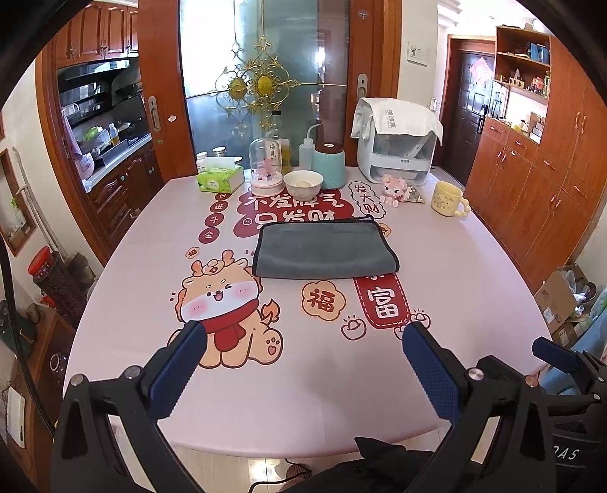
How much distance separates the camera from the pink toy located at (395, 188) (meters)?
0.628 m

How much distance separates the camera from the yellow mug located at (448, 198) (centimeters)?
58.3 cm

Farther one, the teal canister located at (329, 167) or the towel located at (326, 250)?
The teal canister

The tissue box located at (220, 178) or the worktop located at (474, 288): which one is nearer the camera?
The worktop

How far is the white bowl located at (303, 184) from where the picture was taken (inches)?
25.8 in

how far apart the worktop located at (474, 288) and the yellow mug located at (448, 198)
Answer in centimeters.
29.6 cm

